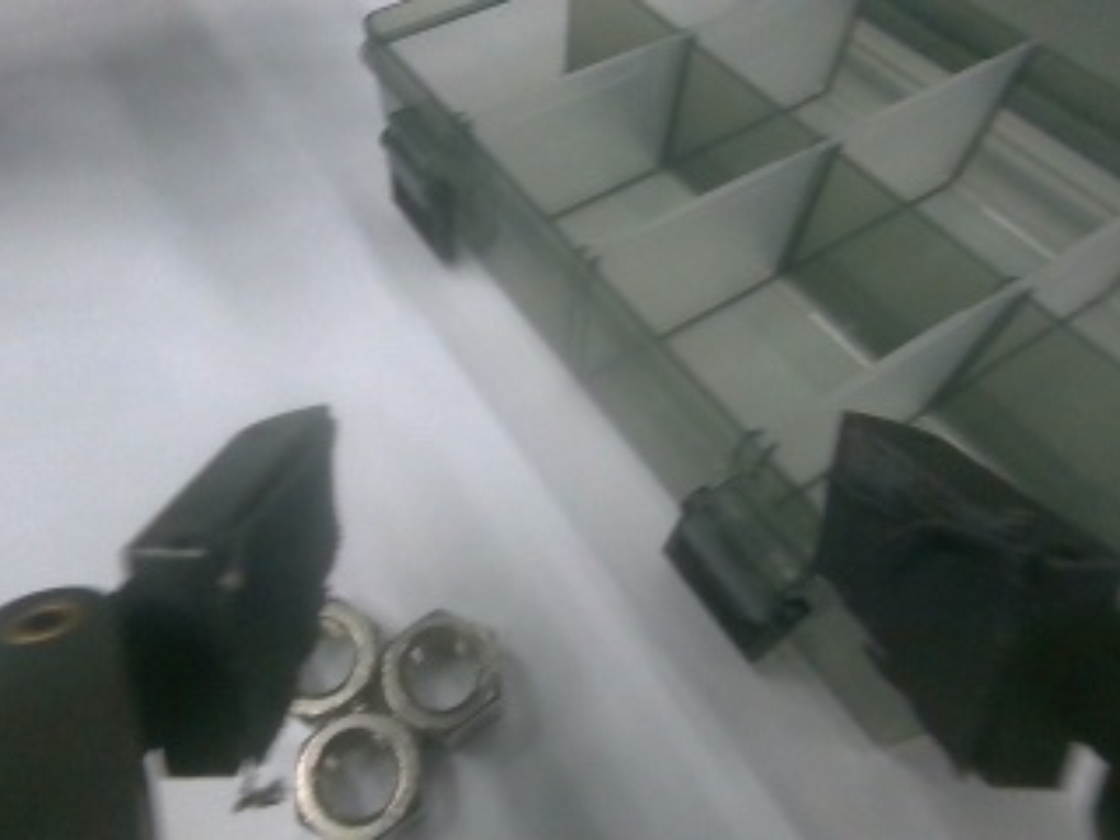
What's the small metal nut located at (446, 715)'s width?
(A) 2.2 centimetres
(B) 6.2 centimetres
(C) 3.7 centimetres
(A) 2.2 centimetres
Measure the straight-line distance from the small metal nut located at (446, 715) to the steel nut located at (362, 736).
1.5 centimetres
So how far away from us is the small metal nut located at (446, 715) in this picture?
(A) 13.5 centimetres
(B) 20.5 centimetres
(A) 13.5 centimetres
